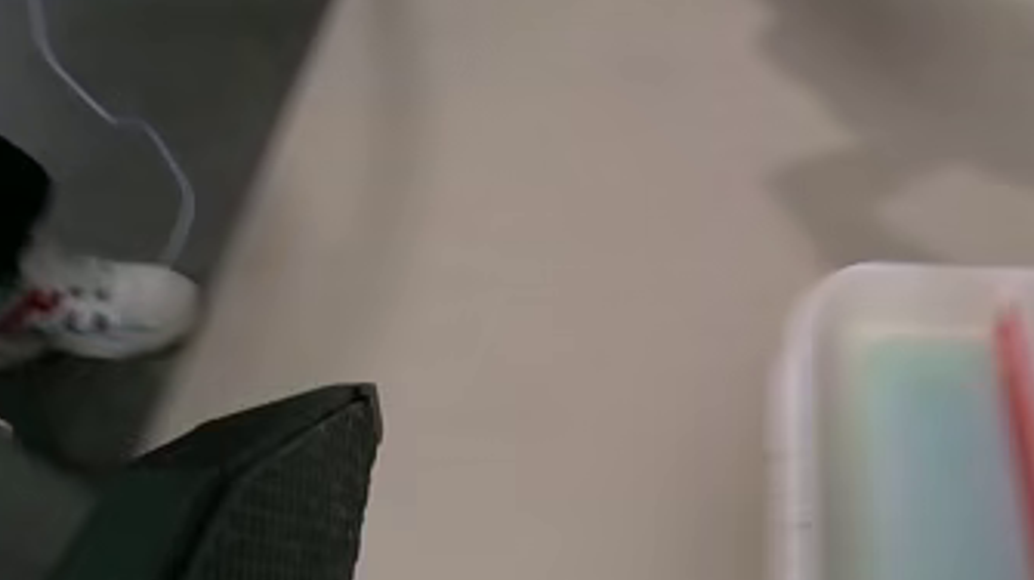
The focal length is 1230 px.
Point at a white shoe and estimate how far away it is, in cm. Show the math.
Location: (72, 303)
Edge pixels: (51, 247), (64, 354)
Size in the image = √((64 − 51)² + (354 − 247)²) = 108 px
Actual size ≈ 9.1 cm
Depth = focal length × actual size / size in the image = 1230 × 9.1 / 108 = 103.6 cm
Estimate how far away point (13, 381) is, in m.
1.046
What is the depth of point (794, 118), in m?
0.284
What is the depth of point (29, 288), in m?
1.013
